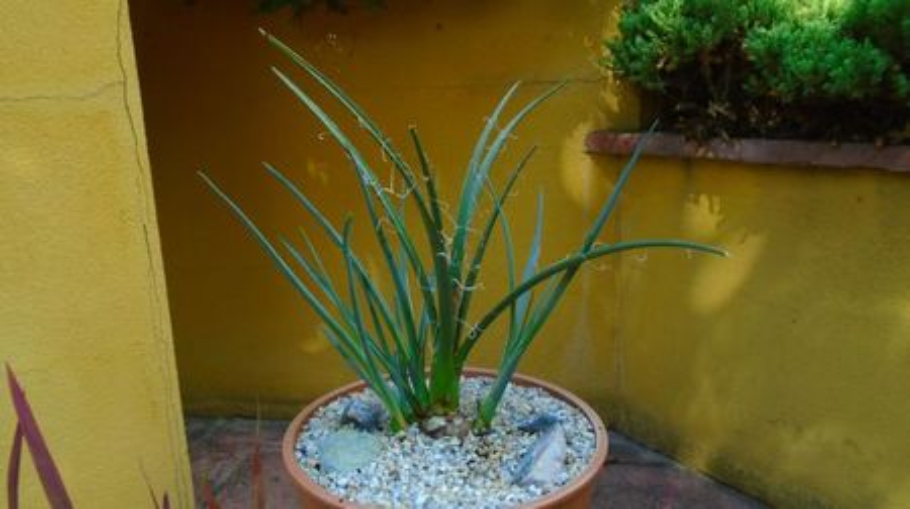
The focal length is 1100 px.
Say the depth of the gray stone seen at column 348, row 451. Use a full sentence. The gray stone seen at column 348, row 451 is at a depth of 106.8 centimeters.
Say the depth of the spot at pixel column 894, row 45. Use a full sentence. The spot at pixel column 894, row 45 is at a depth of 120.1 centimeters.
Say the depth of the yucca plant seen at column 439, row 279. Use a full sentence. The yucca plant seen at column 439, row 279 is at a depth of 104.5 centimeters.
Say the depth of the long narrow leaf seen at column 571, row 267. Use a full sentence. The long narrow leaf seen at column 571, row 267 is at a depth of 103.1 centimeters.
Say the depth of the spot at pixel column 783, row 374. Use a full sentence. The spot at pixel column 783, row 374 is at a depth of 141.7 centimeters.
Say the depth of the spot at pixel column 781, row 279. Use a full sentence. The spot at pixel column 781, row 279 is at a depth of 140.0 centimeters.
